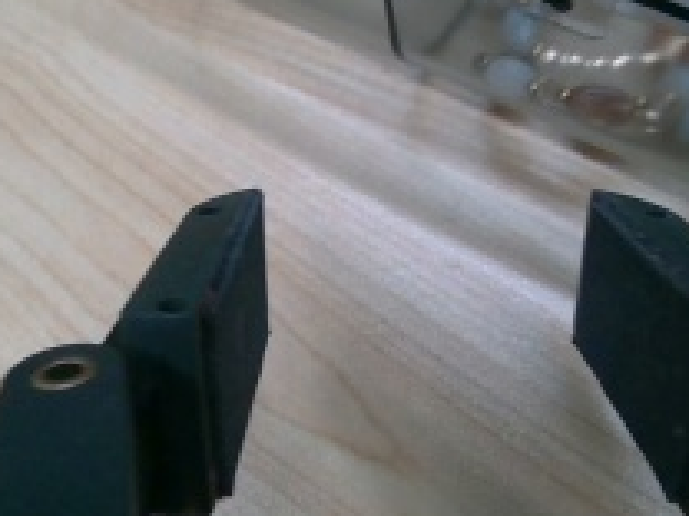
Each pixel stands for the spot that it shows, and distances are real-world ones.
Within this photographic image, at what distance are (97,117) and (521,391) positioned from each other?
10.3 centimetres

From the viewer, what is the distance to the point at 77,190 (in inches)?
5.73

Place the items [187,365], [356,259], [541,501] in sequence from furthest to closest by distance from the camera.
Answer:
[356,259] > [541,501] > [187,365]

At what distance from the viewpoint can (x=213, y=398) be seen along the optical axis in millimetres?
71

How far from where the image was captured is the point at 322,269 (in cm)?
12.8

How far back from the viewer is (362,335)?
122 millimetres

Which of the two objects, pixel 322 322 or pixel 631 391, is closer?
pixel 631 391

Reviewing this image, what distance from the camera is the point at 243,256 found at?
0.09 m

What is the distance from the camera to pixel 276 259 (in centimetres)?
13.1

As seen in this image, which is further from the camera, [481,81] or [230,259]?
[481,81]

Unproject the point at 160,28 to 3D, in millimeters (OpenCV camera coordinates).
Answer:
(-41, -52, 161)

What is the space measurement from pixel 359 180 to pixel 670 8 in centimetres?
6.4

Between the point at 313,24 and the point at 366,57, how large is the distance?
0.01 metres

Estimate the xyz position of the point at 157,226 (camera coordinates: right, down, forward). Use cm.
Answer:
(-3.6, -0.6, 13.8)

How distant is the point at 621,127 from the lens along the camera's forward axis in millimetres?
128

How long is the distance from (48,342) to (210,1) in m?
0.08

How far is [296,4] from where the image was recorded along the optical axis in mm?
156
